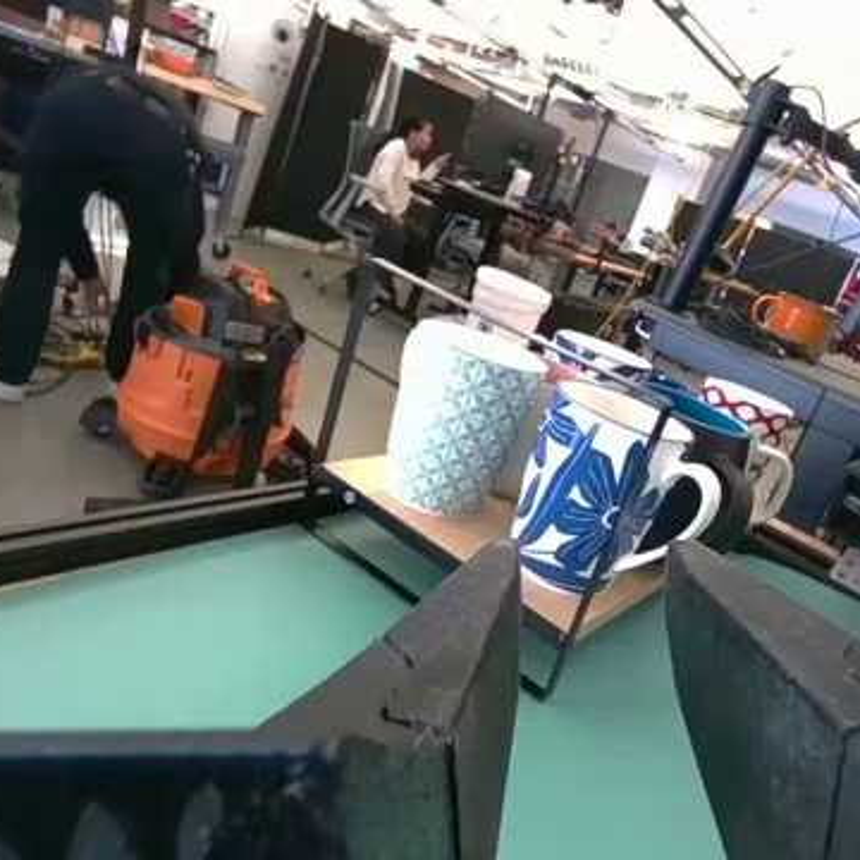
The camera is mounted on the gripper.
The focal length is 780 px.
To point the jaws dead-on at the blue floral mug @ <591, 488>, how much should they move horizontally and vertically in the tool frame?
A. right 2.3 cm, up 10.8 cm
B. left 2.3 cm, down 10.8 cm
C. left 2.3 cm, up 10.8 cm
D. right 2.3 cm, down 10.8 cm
D
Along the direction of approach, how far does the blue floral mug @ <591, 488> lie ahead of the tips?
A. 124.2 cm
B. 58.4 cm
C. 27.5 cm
C
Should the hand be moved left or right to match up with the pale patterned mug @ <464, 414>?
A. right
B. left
B
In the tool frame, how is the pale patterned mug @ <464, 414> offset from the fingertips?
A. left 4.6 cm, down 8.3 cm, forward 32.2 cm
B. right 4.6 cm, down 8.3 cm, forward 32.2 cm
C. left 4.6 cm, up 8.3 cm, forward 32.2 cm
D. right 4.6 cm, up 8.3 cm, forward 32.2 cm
A
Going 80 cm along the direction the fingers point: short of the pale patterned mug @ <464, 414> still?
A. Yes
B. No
B
